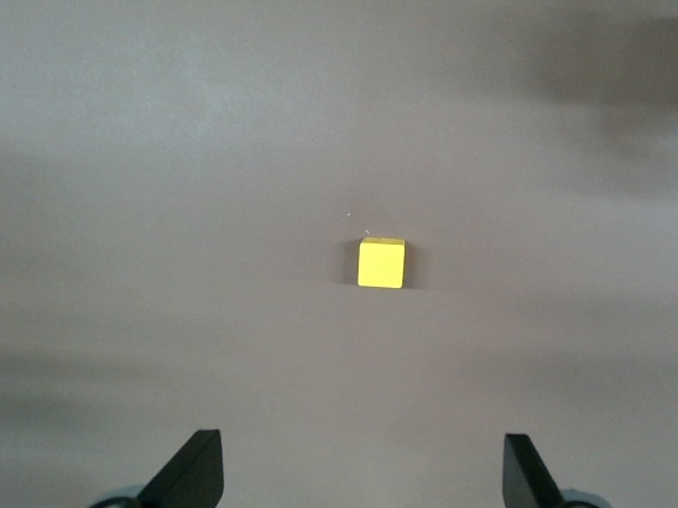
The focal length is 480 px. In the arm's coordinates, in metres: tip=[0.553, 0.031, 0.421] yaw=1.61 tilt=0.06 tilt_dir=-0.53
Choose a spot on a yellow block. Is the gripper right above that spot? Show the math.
Yellow block: pixel (380, 268)
Going straight down, the gripper lands at: (397, 268)
Offset right in the picture ≈ -0.019 m
Offset up in the picture ≈ 0.000 m
Picture right, in the arm's axes = (cos(yaw), sin(yaw)) = (cos(1.61), sin(1.61)) = (-0.039, 0.999)
Picture up, in the arm's axes = (-sin(yaw), cos(yaw)) = (-0.999, -0.039)
Move = offset right × picture right + offset up × picture up = -0.019 × (-0.039, 0.999) + 0.000 × (-0.999, -0.039) = (0.001, -0.019) m
Target = tip + move = (0.553, 0.031) + (0.001, -0.019) = (0.554, 0.012) m
Length of the move = √(0.001² + (-0.019)²) = 0.019 m
Lined up (within 0.02 m)? 0.019 < 0.02, so yes
